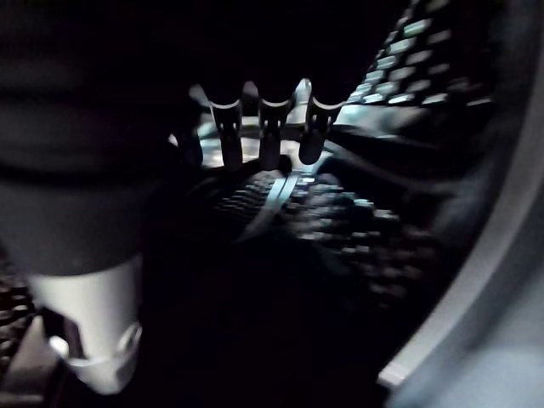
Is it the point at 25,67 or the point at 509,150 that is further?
the point at 509,150

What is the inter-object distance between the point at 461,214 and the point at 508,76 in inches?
1.91

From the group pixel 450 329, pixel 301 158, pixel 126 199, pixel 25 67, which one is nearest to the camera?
pixel 25 67

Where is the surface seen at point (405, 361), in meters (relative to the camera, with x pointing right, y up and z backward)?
(0.053, -0.054, -0.100)

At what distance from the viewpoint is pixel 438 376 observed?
9.5 centimetres

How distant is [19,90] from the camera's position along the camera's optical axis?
44 mm

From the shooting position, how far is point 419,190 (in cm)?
12.8

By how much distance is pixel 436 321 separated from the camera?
0.09 metres

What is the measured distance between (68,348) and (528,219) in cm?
14.3

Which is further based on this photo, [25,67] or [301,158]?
[301,158]

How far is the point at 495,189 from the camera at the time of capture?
0.08m

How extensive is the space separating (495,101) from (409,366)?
104 millimetres

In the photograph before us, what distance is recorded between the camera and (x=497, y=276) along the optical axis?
81 mm

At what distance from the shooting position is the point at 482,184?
9.0 centimetres

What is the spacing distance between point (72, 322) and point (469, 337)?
4.97 inches

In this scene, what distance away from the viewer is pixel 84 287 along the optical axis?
0.07 meters

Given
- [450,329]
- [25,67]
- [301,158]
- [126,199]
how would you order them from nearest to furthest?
[25,67] < [126,199] < [450,329] < [301,158]

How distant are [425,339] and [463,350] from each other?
0.037 ft

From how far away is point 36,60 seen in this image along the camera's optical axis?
0.04 meters

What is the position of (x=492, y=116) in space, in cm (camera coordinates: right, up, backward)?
(8.3, 3.8, -9.7)

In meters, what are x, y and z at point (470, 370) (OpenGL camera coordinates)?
(0.069, -0.051, -0.089)

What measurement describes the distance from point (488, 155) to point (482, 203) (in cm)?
1.7

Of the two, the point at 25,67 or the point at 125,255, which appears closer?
the point at 25,67
